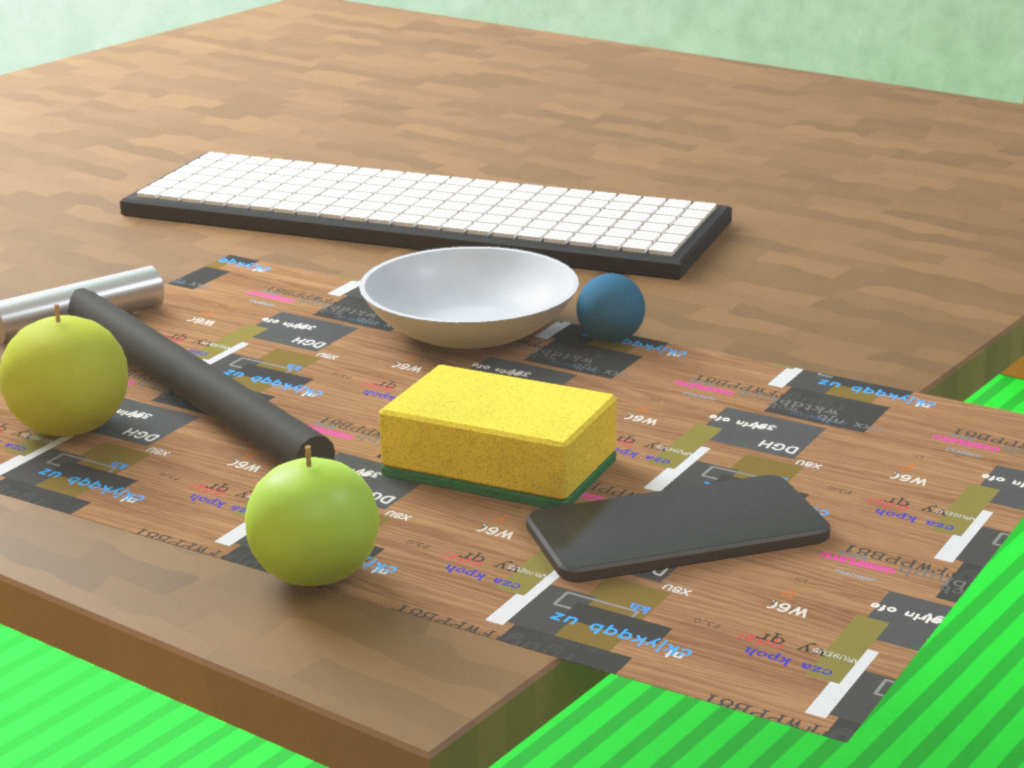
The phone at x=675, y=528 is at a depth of 98 centimetres.
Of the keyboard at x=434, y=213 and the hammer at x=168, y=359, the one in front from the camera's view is the hammer.
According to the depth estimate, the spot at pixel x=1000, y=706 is 232 centimetres from the camera.
